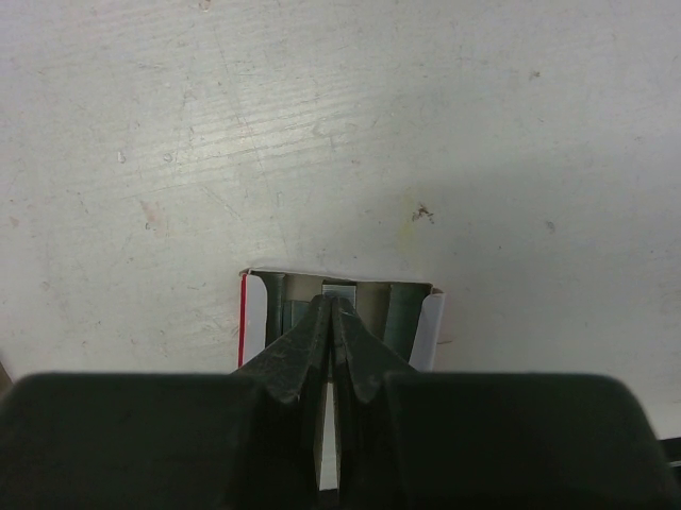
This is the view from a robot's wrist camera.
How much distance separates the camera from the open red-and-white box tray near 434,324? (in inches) 6.0
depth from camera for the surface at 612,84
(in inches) 5.6
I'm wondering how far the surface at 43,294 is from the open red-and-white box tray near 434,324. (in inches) 6.0
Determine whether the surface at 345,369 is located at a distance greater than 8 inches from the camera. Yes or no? no
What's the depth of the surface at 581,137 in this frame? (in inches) 5.7
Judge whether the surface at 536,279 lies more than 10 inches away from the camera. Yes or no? no
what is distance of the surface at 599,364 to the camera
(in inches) 6.2
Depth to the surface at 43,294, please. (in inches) 6.4
